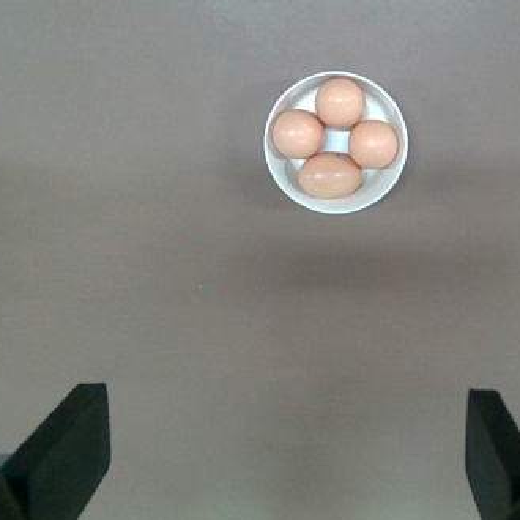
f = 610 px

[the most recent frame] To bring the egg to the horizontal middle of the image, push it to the left.
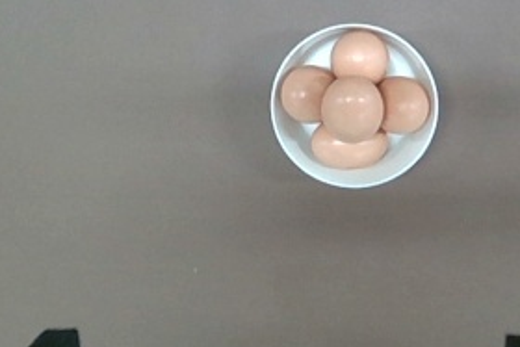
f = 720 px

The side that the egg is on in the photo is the right.
